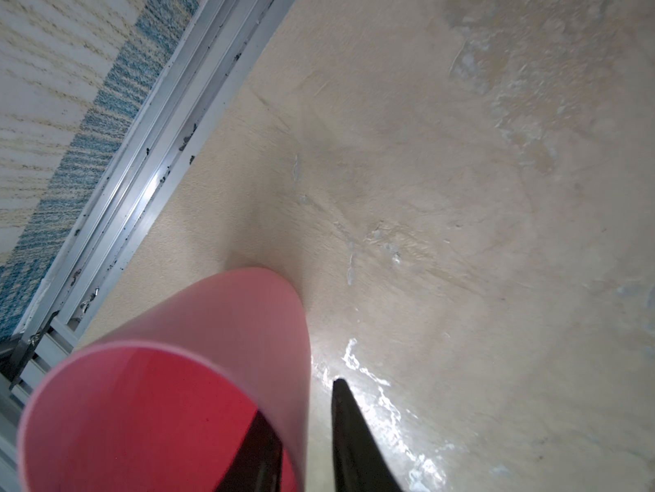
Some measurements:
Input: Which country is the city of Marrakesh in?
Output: Marrakesh is in Morocco.
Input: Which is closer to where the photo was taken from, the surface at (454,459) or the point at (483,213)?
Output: The point at (483,213).
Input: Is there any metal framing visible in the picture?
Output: Yes, there is.
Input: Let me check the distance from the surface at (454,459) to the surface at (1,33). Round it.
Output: 32 centimetres.
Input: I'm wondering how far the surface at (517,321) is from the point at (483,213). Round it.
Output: 6 centimetres.
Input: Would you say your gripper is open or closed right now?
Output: It looks slightly open.
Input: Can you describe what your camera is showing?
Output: A pink cup-like container is beside dark gripper tips over a worn beige surface, with a silvery metal frame and a blue and cream patterned area in the upper left corner.
